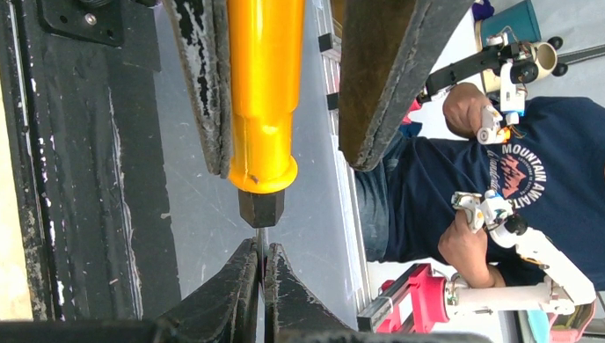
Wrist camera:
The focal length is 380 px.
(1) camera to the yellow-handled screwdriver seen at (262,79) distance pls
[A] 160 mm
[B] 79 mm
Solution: [B]
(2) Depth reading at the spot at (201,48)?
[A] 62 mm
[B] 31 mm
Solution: [A]
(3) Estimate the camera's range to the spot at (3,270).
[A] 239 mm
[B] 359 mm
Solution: [A]
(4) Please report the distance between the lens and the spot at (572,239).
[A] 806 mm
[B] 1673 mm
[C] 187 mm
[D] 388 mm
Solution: [A]
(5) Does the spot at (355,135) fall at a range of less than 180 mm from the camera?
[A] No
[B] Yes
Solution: [B]
